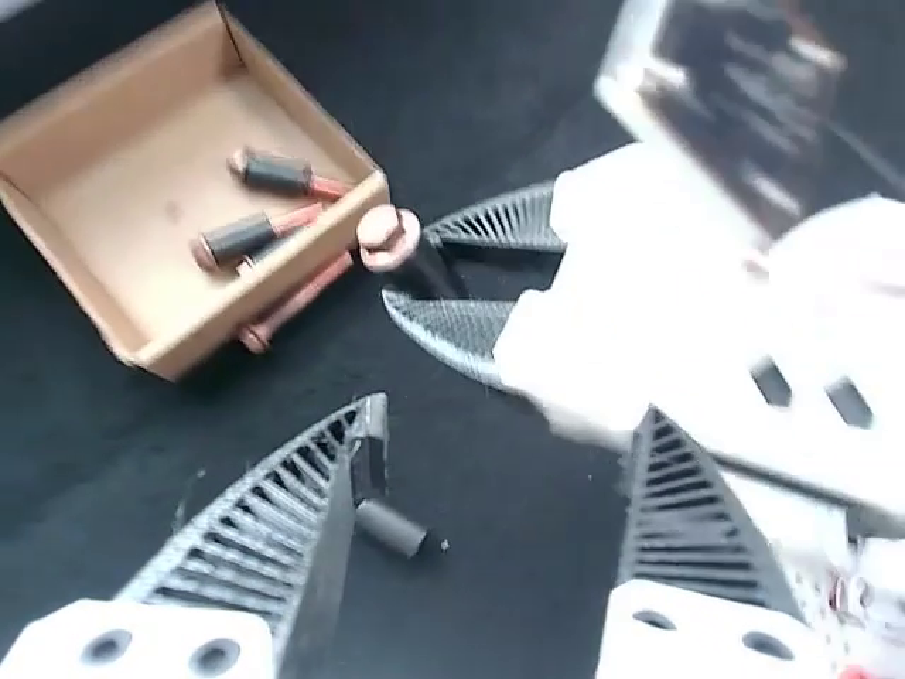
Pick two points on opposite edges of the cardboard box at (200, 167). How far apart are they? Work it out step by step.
True span ≈ 16.8 cm
Opposite edges: (58, 273), (303, 91)
Apparent span = √((303 - 58)² + (273 - 91)²) = 305 px
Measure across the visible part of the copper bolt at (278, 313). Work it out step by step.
True span ≈ 6.8 cm
Opposite edges: (246, 346), (331, 261)
Apparent span = √((331 - 246)² + (346 - 261)²) = 120 px
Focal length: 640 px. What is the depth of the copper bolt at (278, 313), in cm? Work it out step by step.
Distance = focal length · true span / apparent span = 640 · 6.8 / 120 = 36.3 cm
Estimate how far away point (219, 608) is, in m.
0.081
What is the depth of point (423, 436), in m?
0.346
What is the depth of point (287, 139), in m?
0.413
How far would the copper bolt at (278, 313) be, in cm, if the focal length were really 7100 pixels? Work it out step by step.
Distance = focal length · true span / apparent span = 7100 · 6.8 / 120 = 402.3 cm
